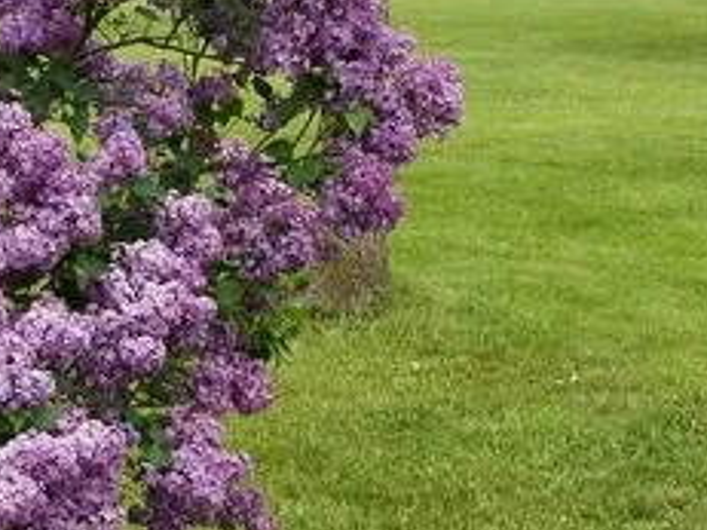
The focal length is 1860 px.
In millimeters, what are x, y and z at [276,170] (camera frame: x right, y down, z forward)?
(-163, -203, 3975)

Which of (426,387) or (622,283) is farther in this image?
(622,283)

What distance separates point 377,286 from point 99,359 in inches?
290

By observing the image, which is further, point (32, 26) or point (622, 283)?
point (622, 283)

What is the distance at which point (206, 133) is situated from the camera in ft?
13.2

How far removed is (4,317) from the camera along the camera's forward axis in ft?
10.3

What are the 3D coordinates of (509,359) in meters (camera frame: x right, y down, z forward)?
(0.80, 0.49, 9.77)

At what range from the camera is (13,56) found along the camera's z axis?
3.81 metres

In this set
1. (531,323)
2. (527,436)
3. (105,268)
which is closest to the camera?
(105,268)

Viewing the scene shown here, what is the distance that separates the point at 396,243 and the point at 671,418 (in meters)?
4.08

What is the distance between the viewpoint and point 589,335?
10280mm

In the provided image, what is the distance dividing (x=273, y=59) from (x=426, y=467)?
4371 mm

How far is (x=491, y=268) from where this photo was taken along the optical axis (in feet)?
39.1

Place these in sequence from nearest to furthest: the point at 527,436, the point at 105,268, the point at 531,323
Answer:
the point at 105,268 < the point at 527,436 < the point at 531,323

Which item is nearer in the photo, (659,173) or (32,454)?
(32,454)

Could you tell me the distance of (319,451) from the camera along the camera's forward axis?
8152 millimetres

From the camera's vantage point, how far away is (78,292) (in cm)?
349

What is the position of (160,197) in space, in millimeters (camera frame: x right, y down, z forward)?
(-378, -132, 3637)

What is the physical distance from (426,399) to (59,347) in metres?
5.97

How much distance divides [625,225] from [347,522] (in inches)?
267

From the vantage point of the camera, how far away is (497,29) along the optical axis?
30996 millimetres

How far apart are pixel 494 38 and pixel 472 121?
10586 mm

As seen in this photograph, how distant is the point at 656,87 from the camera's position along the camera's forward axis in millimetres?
23130
